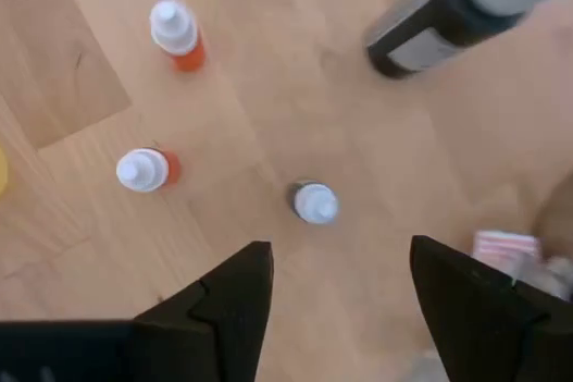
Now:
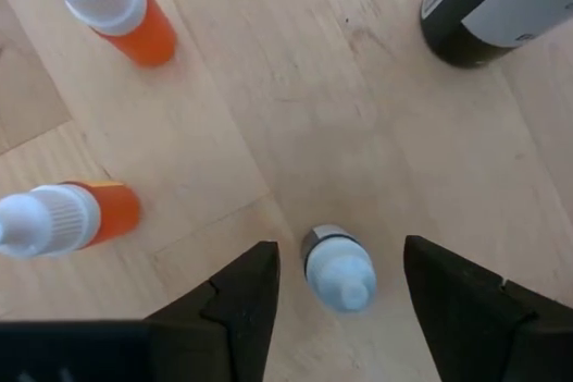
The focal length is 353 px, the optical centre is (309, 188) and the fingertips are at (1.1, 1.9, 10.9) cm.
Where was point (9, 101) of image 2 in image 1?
[87, 92]
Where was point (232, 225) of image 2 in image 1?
[242, 179]
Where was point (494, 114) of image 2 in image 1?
[410, 110]
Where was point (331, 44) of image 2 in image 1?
[306, 59]
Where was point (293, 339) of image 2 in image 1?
[285, 250]
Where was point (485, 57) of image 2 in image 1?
[404, 74]
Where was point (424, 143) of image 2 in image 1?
[366, 127]
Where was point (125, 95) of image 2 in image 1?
[168, 89]
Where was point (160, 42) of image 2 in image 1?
[197, 57]
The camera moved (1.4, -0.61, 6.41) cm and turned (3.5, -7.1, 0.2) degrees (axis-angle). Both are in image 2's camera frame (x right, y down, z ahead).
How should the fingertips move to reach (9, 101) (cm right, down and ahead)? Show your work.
Same point in image 1: (87, 92)
Lens distortion: small
With the camera's turn undone = (87, 92) rotated by (-3.5, 7.1, -0.2) degrees = (146, 121)
Parallax in x = 146 - 9 = 137 px
Pixels from centre = 146 - 309 = -163 px
Depth = (focal length * move right - pixels from centre * move ahead) / parallax = (353 * 1.4 - (-163) * 6.41) / 137 = (494.2 - (-1044.83)) / 137 = 1539.03 / 137 = 11.2 cm
Right of the camera: about -9.7 cm
Down from the camera: about -2.8 cm
Offset = (right, down, depth) - fingertips = (-9.7, -2.8, 11.2) - (1.1, 1.9, 10.9) = (-10.8, -4.7, 0.3) cm
Between the fingers? no
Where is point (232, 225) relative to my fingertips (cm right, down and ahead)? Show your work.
Same point in image 1: (242, 179)
Lens distortion: small
With the camera's turn undone = (242, 179) rotated by (-3.5, 7.1, -0.2) degrees = (287, 201)
Parallax in x = 287 - 232 = 55 px
Pixels from centre = 287 - 309 = -22 px
Depth = (focal length * move right - pixels from centre * move ahead) / parallax = (353 * 1.4 - (-22) * 6.41) / 55 = (494.2 - (-141.02)) / 55 = 635.22 / 55 = 11.5 cm
Right of the camera = (x - centre x) * depth / focal length = (232 - 309) * 11.5 / 353 = -2.5 cm
Down from the camera = (y - centre y) * depth / focal length = (225 - 188) * 11.5 / 353 = 1.2 cm
Offset = (right, down, depth) - fingertips = (-2.5, 1.2, 11.5) - (1.1, 1.9, 10.9) = (-3.6, -0.7, 0.6) cm
Between the fingers? maybe
